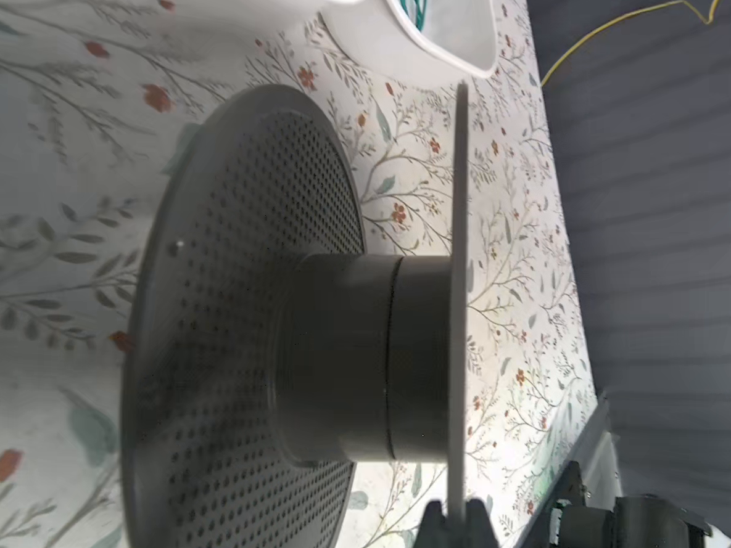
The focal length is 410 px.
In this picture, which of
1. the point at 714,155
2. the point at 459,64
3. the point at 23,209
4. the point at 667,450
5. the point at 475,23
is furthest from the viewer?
the point at 667,450

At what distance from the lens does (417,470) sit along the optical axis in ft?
1.00

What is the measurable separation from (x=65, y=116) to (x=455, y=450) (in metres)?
0.20

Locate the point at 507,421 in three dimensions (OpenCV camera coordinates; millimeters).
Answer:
(149, 144, 408)

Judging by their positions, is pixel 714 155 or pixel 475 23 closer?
pixel 475 23

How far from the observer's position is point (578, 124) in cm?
64.1

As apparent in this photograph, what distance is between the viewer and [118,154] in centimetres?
20.5

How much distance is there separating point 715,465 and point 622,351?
0.22 metres

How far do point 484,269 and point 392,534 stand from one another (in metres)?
0.24

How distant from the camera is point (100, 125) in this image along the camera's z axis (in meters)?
0.20

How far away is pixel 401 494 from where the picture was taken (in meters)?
0.29

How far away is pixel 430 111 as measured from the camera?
384mm

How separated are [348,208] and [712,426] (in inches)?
27.68

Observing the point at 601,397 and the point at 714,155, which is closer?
the point at 714,155

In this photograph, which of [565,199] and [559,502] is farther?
[565,199]

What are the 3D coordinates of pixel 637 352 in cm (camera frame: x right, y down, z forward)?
(45.5, 12.4, 61.5)

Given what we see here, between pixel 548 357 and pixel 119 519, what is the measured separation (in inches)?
18.03

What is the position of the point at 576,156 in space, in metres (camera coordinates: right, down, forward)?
(0.358, -0.187, 0.650)

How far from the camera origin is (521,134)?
53.4 centimetres

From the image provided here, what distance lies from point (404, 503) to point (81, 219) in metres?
0.24

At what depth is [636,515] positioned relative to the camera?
1.176ft

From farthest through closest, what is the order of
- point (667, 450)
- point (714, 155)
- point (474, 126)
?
1. point (667, 450)
2. point (714, 155)
3. point (474, 126)

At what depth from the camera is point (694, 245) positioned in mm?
540
